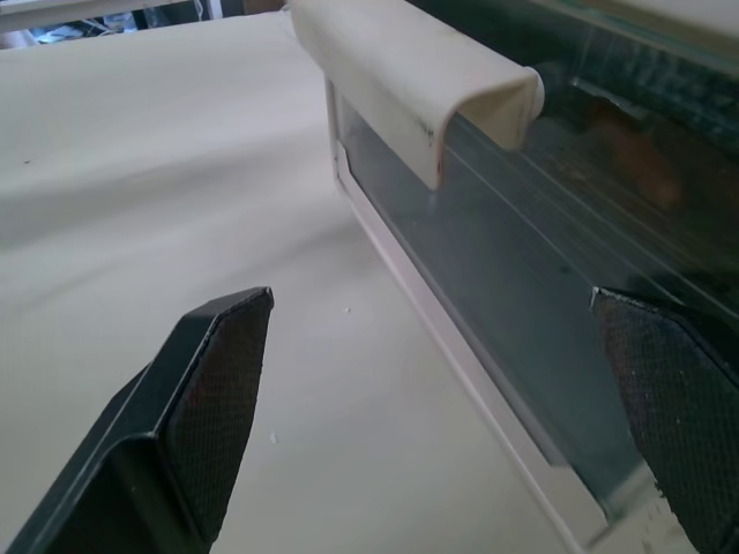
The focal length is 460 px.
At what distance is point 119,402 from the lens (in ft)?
0.20

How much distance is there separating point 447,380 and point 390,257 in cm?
8.5

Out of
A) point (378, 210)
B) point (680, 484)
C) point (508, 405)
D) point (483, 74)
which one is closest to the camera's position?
point (680, 484)

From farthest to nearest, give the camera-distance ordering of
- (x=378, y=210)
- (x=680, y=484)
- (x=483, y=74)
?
(x=378, y=210) > (x=483, y=74) > (x=680, y=484)

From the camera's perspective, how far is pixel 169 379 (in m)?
0.06

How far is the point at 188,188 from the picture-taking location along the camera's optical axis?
36.9 cm

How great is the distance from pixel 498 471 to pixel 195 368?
0.18 metres

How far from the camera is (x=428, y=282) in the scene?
0.793ft

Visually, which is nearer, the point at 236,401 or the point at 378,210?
the point at 236,401

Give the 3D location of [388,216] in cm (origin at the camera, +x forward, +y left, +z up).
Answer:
(26.5, -1.4, 3.5)

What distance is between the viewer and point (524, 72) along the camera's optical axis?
0.343ft

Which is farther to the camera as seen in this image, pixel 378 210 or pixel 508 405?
pixel 378 210

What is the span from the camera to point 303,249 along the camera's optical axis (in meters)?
0.31

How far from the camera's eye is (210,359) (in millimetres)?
69

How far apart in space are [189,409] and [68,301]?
0.884ft

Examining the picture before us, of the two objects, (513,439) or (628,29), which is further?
(513,439)

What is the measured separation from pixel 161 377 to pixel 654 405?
8.0cm

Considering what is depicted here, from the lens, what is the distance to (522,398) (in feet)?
0.60

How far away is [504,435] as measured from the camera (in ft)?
0.67

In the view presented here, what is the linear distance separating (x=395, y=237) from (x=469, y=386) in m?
0.09

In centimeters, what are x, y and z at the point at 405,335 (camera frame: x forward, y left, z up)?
(25.7, -2.4, -3.3)

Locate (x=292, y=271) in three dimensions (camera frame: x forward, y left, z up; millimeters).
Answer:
(296, 46, 3)

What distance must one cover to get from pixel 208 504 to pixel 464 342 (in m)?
0.17
